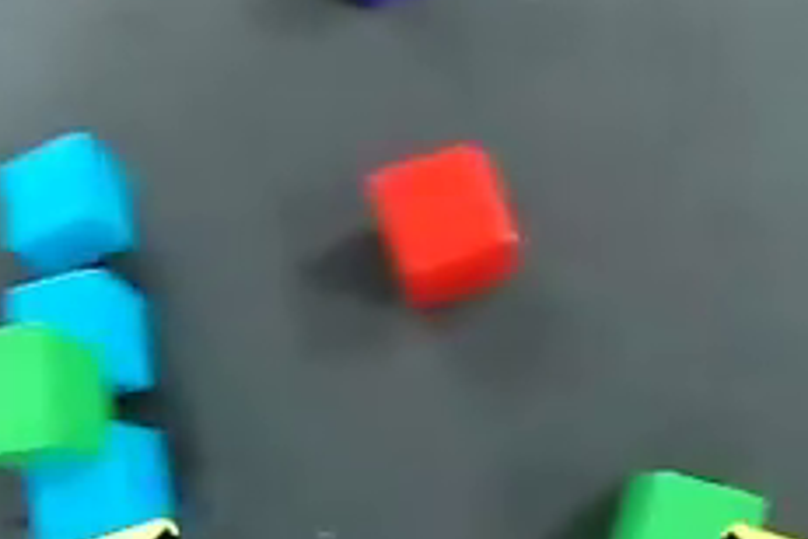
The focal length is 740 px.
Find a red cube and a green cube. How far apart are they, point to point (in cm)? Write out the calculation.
Red cube: at (438, 201), depth ≈ 19.2 cm
Green cube: at (673, 516), depth ≈ 16.4 cm
Offset in the image plane ≈ 9.6 cm
Depth offset = 19.2 − 16.4 = 2.8 cm
Total distance = √(offset in the image plane² + depth offset²) = √(9.6² + 2.8²) = 10.0 cm
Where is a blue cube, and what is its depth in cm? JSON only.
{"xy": [68, 197], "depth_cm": 19.5}
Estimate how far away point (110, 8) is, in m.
0.25
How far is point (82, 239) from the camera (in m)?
0.20
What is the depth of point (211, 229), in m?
0.22
